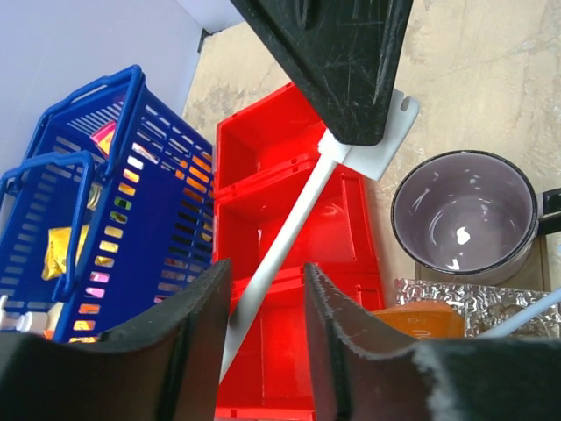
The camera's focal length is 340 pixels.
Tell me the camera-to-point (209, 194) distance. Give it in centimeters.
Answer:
Roughly 48.7 cm.
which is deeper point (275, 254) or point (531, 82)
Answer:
Point (531, 82).
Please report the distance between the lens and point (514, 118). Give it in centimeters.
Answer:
Roughly 33.0 cm.
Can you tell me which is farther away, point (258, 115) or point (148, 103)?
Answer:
Point (258, 115).
